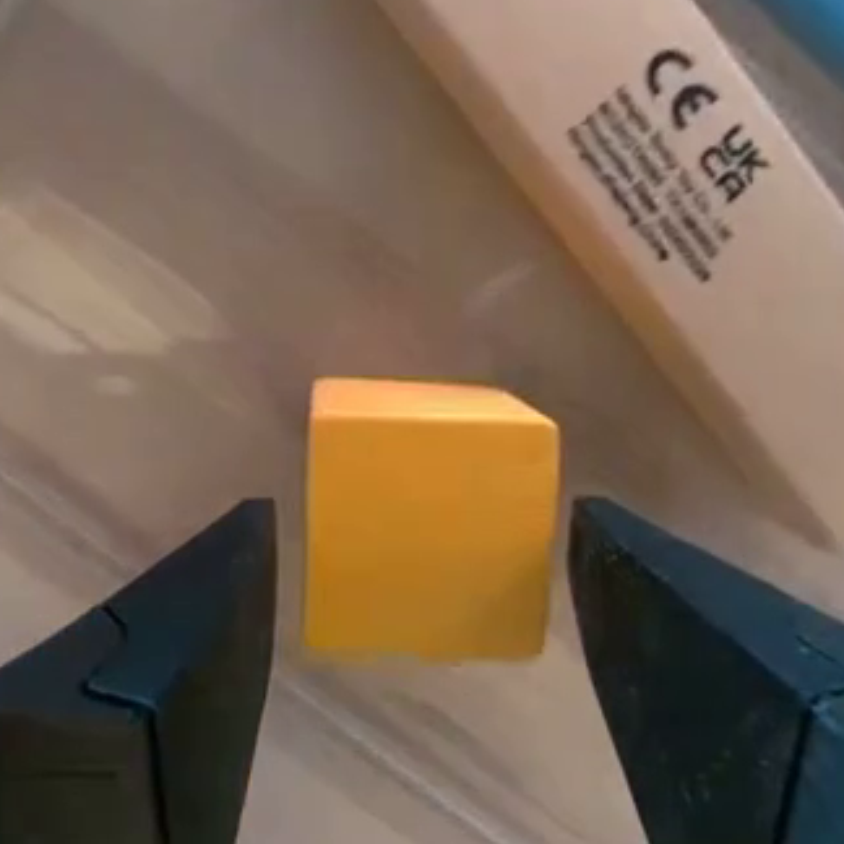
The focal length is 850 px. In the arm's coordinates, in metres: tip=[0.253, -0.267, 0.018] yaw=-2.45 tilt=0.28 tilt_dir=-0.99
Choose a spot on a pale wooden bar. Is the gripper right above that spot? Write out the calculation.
Pale wooden bar: at (647, 204)
Where the gripper would land: (432, 532)
Error right in the picture ≈ 0.029 m
Error up in the picture ≈ 0.042 m
Picture right, in the arm's axes = (cos(yaw), sin(yaw)) = (cos(-2.45), sin(-2.45)) = (-0.770, -0.638)
Picture up, in the arm's axes = (-sin(yaw), cos(yaw)) = (0.638, -0.770)
Move = error right × picture right + error up × picture up = 0.029 × (-0.770, -0.638) + 0.042 × (0.638, -0.770) = (0.004, -0.051) m
Goal = tip + move = (0.253, -0.267) + (0.004, -0.051) = (0.257, -0.318) m
Length of the move = √(0.004² + (-0.051)²) = 0.051 m
Lined up (within 0.02 m)? 0.051 ≥ 0.02, so no
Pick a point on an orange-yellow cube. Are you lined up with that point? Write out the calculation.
Orange-yellow cube: at (431, 496)
Where the gripper would land: (432, 532)
Error right in the picture ≈ -0.002 m
Error up in the picture ≈ 0.007 m
Picture right, in the arm's axes = (cos(yaw), sin(yaw)) = (cos(-2.45), sin(-2.45)) = (-0.770, -0.638)
Picture up, in the arm's axes = (-sin(yaw), cos(yaw)) = (0.638, -0.770)
Move = error right × picture right + error up × picture up = -0.002 × (-0.770, -0.638) + 0.007 × (0.638, -0.770) = (0.006, -0.004) m
Goal = tip + move = (0.253, -0.267) + (0.006, -0.004) = (0.259, -0.271) m
Length of the move = √(0.006² + (-0.004)²) = 0.007 m
Lined up (within 0.02 m)? 0.007 < 0.02, so yes
